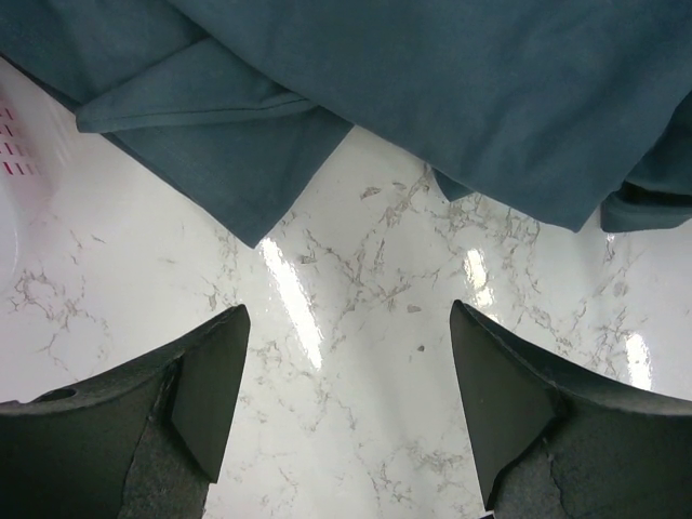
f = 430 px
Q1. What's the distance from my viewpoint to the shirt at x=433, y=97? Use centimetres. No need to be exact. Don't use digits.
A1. twenty-five centimetres

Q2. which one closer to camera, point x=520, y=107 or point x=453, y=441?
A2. point x=520, y=107

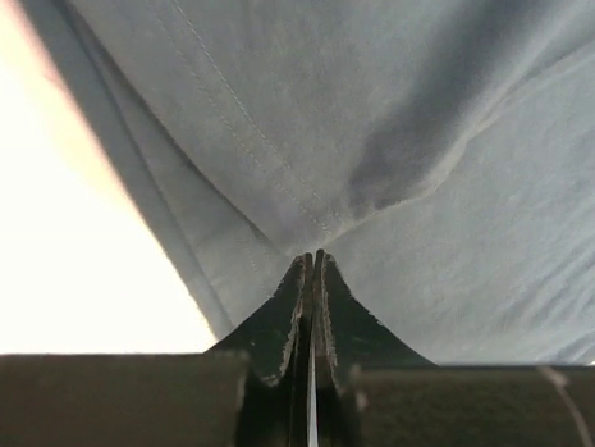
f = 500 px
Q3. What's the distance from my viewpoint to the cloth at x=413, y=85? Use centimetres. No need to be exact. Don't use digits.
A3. sixteen centimetres

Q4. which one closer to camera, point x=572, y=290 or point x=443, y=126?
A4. point x=443, y=126

